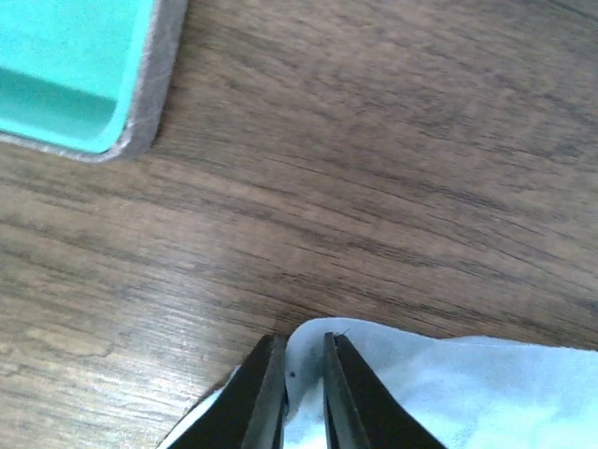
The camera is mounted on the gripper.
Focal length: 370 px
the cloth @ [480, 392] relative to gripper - right: 4.7 cm, then down: 0.8 cm, then back: 0.4 cm
